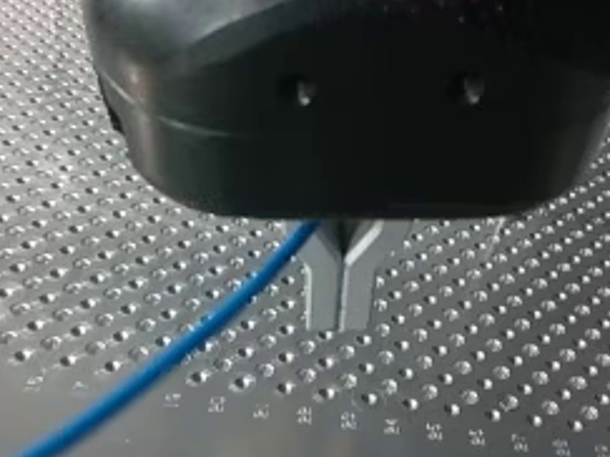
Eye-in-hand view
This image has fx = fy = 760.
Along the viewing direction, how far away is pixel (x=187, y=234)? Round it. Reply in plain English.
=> Seen from the camera, pixel (x=187, y=234) lies at a depth of 43 centimetres.
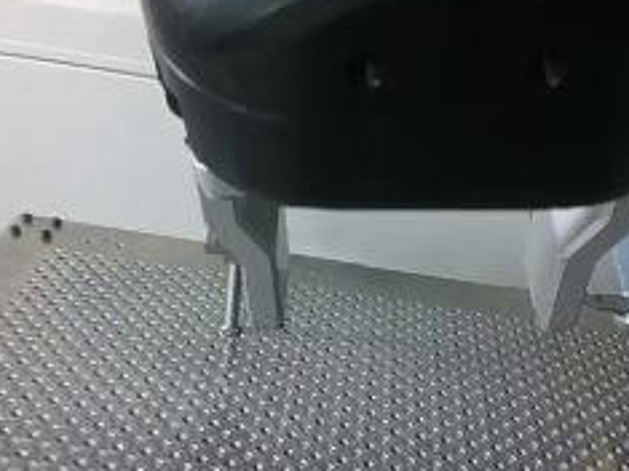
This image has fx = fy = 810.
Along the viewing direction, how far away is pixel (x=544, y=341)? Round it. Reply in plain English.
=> Seen from the camera, pixel (x=544, y=341) lies at a depth of 78 centimetres.
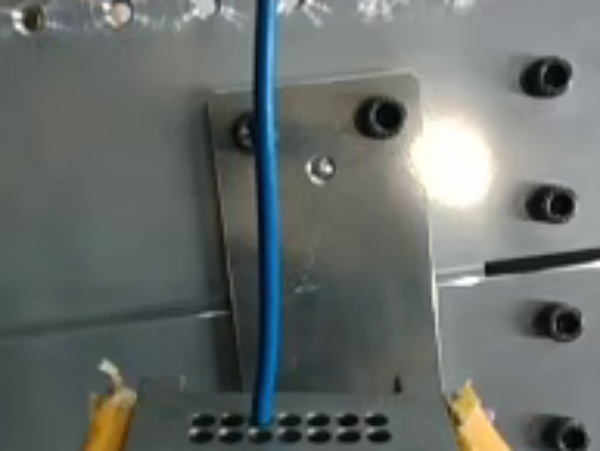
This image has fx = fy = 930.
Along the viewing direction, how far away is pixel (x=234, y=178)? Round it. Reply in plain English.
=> Seen from the camera, pixel (x=234, y=178) lies at a depth of 22 centimetres.
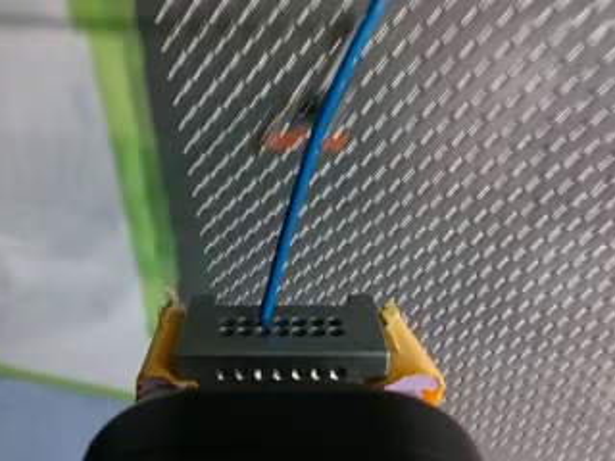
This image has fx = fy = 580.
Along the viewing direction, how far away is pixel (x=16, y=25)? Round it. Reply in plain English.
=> Seen from the camera, pixel (x=16, y=25) lies at a depth of 42 centimetres.
